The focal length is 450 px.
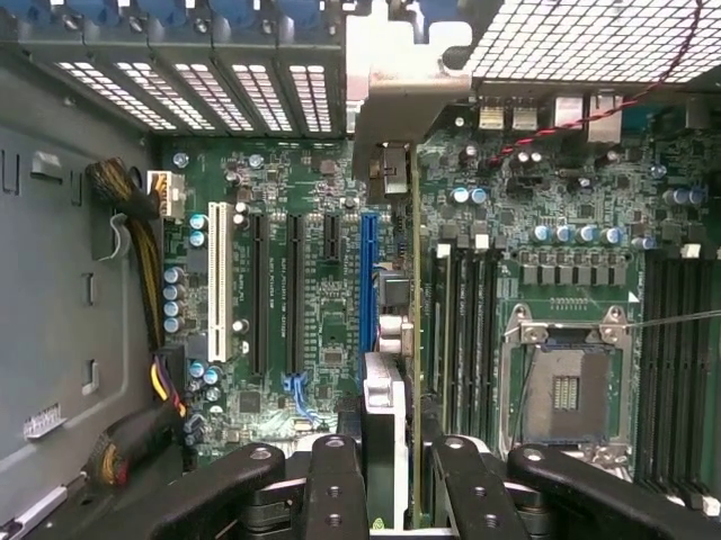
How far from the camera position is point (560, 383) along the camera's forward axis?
0.850 ft

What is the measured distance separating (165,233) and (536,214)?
0.215 meters

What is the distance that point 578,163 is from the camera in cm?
25.5

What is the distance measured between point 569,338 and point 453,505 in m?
0.206

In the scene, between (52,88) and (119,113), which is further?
(119,113)

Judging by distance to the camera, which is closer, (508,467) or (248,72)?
(508,467)

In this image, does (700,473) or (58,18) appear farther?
(700,473)

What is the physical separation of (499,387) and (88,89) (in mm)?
251

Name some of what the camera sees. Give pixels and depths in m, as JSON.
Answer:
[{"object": "gpu", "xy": [390, 428], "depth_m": 0.121}, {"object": "green motherboard", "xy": [326, 338], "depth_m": 0.257}, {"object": "square CPU socket", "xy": [563, 389], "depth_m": 0.259}]

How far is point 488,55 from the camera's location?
0.627 ft

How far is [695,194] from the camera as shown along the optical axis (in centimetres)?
25.1

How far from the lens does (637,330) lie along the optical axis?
0.852ft

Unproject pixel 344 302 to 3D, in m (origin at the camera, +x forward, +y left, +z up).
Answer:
(0.256, 0.009, -0.015)

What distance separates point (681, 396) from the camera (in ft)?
0.850

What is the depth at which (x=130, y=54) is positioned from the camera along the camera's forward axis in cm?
14.8

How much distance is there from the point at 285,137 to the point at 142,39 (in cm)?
11.5

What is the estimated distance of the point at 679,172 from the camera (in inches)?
10.10

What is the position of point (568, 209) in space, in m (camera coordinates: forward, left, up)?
(0.256, -0.121, 0.038)
